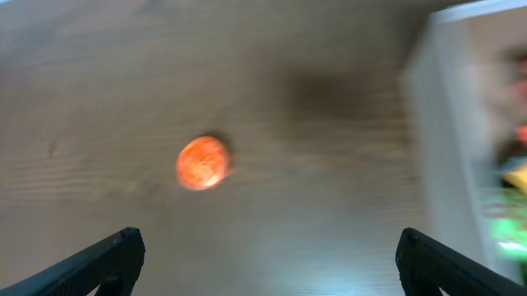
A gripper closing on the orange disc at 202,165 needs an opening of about 6 centimeters.
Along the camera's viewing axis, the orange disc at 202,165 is 28 centimeters out.
